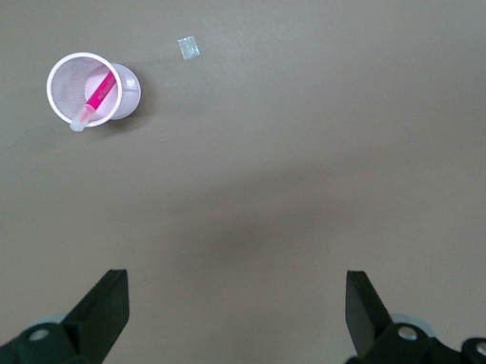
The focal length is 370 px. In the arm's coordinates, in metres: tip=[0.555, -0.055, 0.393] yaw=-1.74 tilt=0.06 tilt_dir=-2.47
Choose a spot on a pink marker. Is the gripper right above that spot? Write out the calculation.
Pink marker: at (80, 121)
Where the gripper would land: (244, 148)
Offset right in the image ≈ -0.196 m
Offset up in the image ≈ 0.053 m
Image right, in the arm's axes = (cos(yaw), sin(yaw)) = (cos(-1.74), sin(-1.74)) = (-0.168, -0.986)
Image up, in the arm's axes = (-sin(yaw), cos(yaw)) = (0.986, -0.168)
Move = offset right * image right + offset up * image up = -0.196 * (-0.168, -0.986) + 0.053 * (0.986, -0.168) = (0.085, 0.184) m
Goal = tip + move = (0.555, -0.055) + (0.085, 0.184) = (0.640, 0.129) m
Length of the move = sqrt(0.085^2 + 0.184^2) = 0.203 m
Lined up (within 0.02 m)? 0.203 >= 0.02, so no
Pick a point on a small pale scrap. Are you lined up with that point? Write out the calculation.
Small pale scrap: at (188, 45)
Where the gripper would land: (244, 148)
Offset right in the image ≈ -0.079 m
Offset up in the image ≈ 0.153 m
Image right, in the arm's axes = (cos(yaw), sin(yaw)) = (cos(-1.74), sin(-1.74)) = (-0.168, -0.986)
Image up, in the arm's axes = (-sin(yaw), cos(yaw)) = (0.986, -0.168)
Move = offset right * image right + offset up * image up = -0.079 * (-0.168, -0.986) + 0.153 * (0.986, -0.168) = (0.164, 0.052) m
Goal = tip + move = (0.555, -0.055) + (0.164, 0.052) = (0.719, -0.003) m
Length of the move = sqrt(0.164^2 + 0.052^2) = 0.172 m
Lined up (within 0.02 m)? 0.172 >= 0.02, so no
